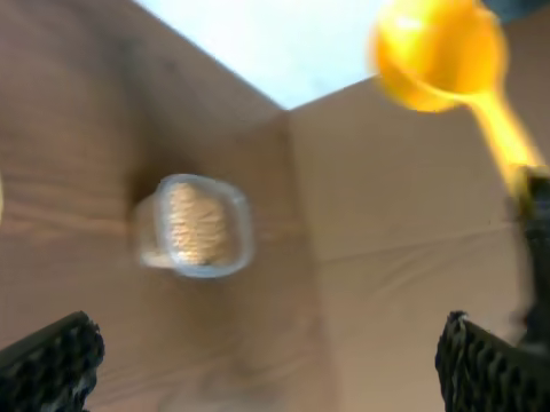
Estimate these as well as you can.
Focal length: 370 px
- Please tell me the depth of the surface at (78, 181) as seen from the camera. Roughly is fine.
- About 39 cm.
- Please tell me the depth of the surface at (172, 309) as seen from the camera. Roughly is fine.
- About 47 cm.
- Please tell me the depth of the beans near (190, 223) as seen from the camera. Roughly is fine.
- About 45 cm.
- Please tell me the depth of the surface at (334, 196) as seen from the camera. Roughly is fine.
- About 92 cm.
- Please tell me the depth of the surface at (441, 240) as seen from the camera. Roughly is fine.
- About 79 cm.
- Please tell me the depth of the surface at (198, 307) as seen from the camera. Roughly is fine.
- About 51 cm.
